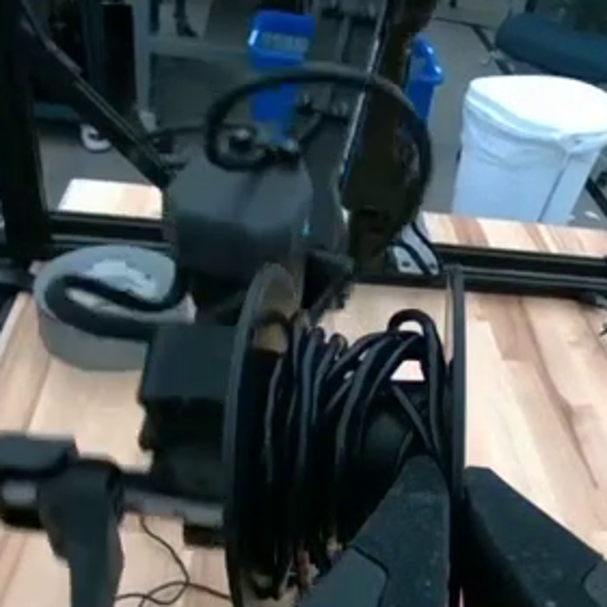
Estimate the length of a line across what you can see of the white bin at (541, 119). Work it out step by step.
Actual size ≈ 36.7 cm
Edge pixels: (464, 140), (597, 155)
Size in pixels = √((597 - 464)² + (155 - 140)²) = 134 px
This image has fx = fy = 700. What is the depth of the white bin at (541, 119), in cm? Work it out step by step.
Distance from the camera = focal length × actual size / size in pixels = 700 × 36.7 / 134 = 191.7 cm
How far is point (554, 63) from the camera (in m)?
2.644
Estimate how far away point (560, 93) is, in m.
1.946
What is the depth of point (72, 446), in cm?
28.5
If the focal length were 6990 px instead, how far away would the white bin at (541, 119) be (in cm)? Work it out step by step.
Distance from the camera = focal length × actual size / size in pixels = 6990 × 36.7 / 134 = 1914.4 cm
